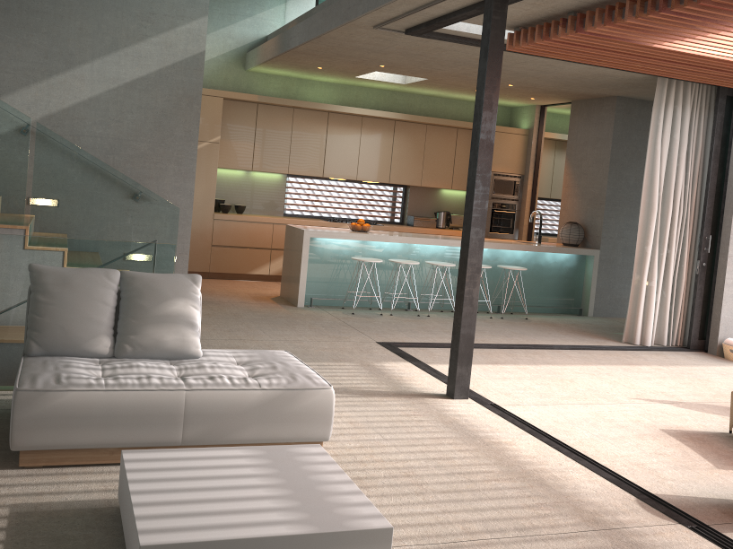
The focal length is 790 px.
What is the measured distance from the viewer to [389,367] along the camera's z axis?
6605 millimetres

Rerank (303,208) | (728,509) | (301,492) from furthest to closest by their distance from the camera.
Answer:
(303,208), (728,509), (301,492)

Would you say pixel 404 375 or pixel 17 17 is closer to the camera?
pixel 404 375

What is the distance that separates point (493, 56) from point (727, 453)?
305cm

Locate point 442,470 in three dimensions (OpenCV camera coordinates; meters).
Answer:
(0.41, 1.05, 4.31)

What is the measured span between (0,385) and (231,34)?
739 cm

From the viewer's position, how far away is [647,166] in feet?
28.4

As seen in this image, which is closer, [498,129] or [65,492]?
[65,492]

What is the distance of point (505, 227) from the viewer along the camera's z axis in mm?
12398

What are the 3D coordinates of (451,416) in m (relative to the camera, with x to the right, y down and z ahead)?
(0.57, 0.94, 5.35)

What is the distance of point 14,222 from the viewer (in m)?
6.79

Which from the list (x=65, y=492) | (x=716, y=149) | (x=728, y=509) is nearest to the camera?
(x=65, y=492)

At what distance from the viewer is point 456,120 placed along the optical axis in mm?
11841

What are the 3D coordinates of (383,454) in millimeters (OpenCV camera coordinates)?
(94, 997, 4475)

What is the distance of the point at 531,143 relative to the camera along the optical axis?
12227 mm

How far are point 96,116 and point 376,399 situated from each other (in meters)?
4.59

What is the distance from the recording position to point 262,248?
36.3 feet

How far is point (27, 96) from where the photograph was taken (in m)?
7.87

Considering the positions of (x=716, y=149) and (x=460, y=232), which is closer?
(x=716, y=149)

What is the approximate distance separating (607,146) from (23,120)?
7.25 m

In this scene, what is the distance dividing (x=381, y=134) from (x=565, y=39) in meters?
5.64

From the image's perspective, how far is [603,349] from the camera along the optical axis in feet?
27.6

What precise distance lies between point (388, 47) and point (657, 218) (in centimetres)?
347
